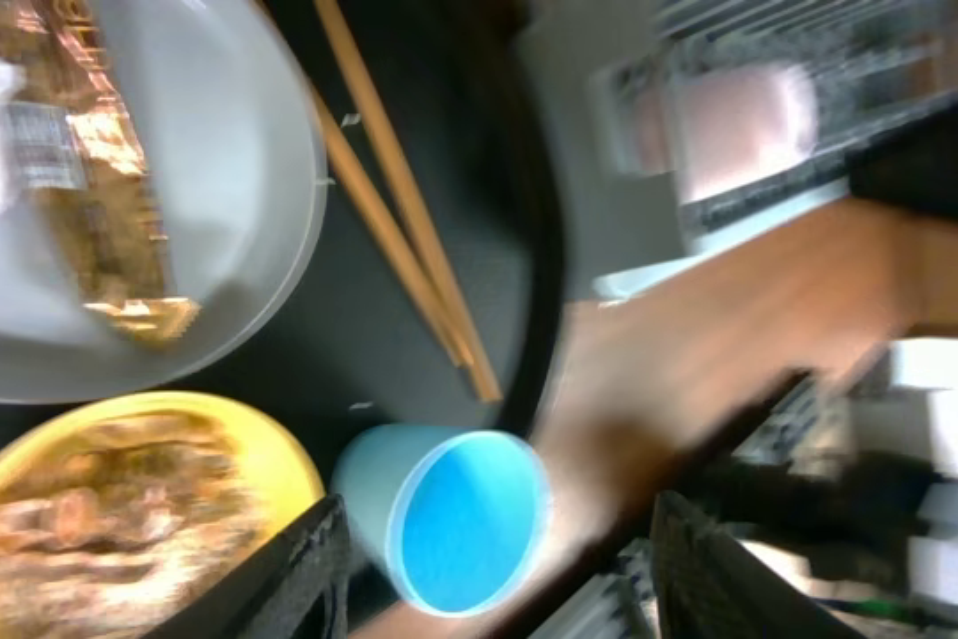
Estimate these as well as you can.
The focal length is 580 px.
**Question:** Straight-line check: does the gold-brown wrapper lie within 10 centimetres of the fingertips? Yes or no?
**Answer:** no

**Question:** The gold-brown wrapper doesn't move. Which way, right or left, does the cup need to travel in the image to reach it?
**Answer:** left

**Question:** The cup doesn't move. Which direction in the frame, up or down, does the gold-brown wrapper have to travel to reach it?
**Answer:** down

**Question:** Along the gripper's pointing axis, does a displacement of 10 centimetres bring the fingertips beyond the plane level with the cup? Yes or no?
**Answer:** no

